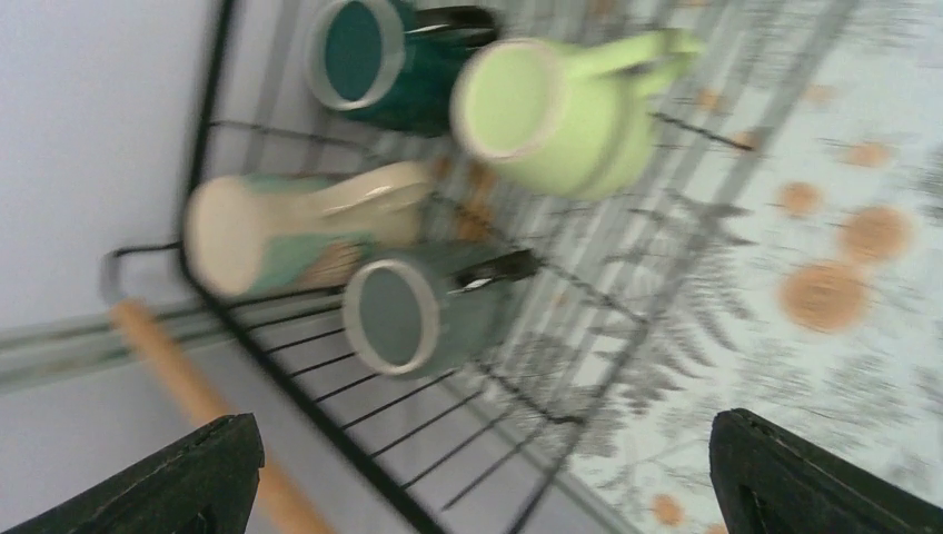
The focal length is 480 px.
Looking at the gripper, is the dish rack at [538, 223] off to its left or its right?
right
How far the fingers are from the pale green mug at [552, 121] (cm)? No need to be exact. Number only.
16
Which one is the hand closer to, the grey-green mug at [430, 295] or the dark teal cup at [390, 50]?
grey-green mug
